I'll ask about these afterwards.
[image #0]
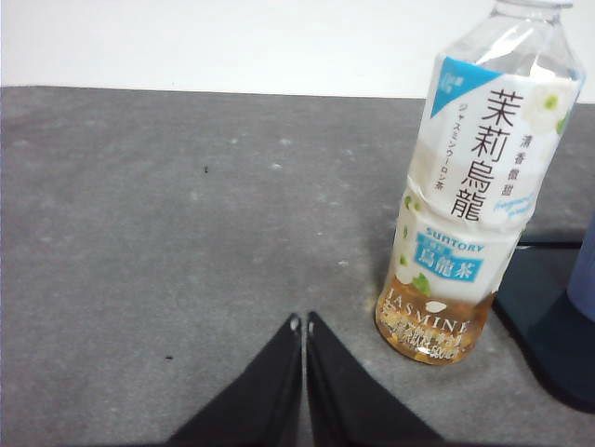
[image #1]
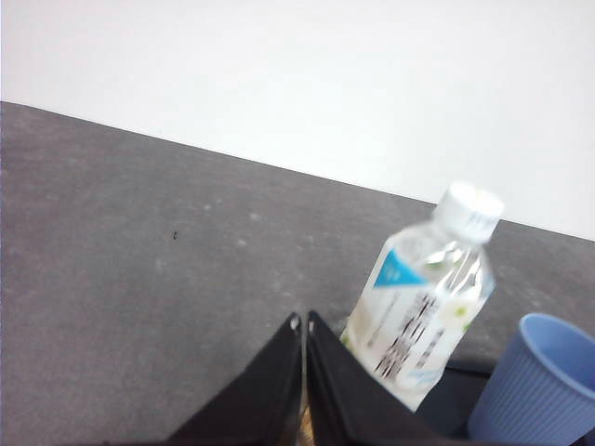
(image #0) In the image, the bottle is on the right.
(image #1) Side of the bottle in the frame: right.
